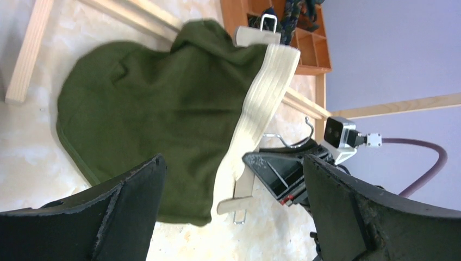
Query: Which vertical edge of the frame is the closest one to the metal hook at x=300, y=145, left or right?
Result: right
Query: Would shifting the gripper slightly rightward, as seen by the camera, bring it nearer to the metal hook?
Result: yes
